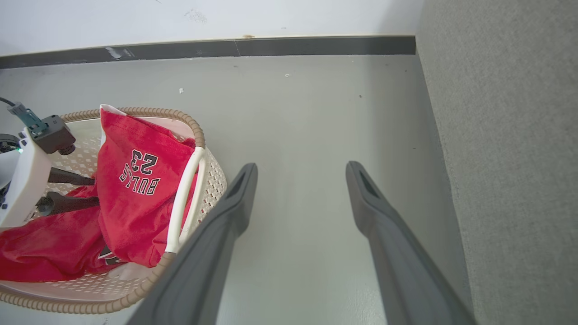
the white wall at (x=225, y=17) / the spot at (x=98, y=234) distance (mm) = 453
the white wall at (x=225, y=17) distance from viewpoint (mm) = 456
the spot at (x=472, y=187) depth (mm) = 208
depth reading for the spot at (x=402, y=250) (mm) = 62
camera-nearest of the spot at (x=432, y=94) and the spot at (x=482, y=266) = spot at (x=482, y=266)
